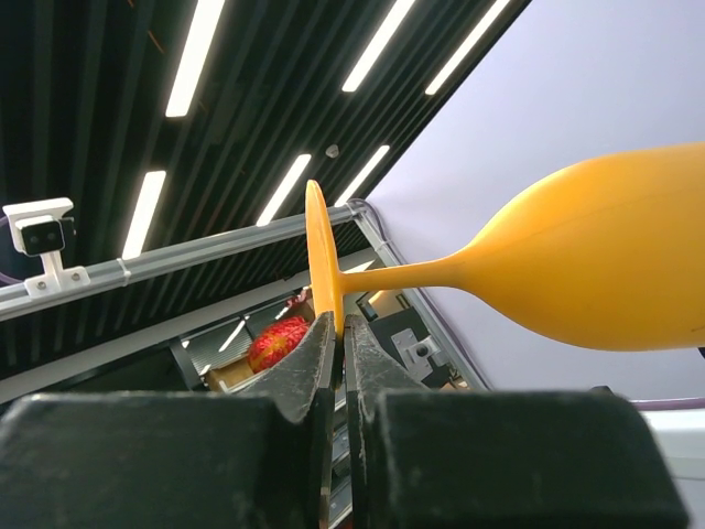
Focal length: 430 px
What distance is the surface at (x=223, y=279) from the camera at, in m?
Maybe 3.961 metres.

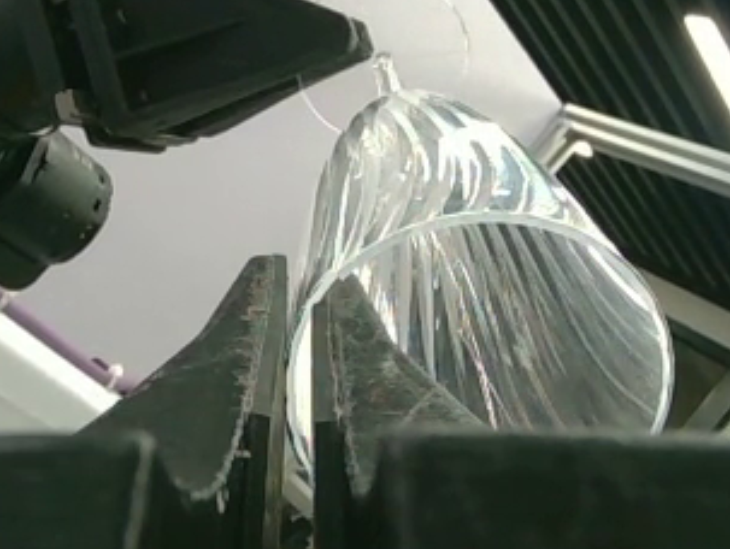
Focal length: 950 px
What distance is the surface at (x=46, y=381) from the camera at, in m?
Maybe 0.447 metres.

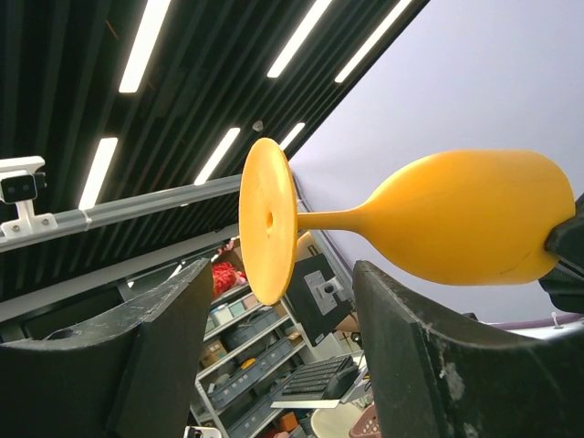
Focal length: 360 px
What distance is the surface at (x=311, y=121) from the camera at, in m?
Maybe 3.599 metres.

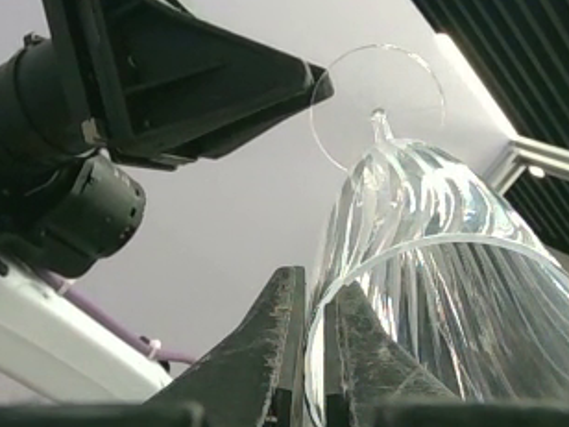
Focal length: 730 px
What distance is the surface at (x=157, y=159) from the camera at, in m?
Maybe 0.332 metres.

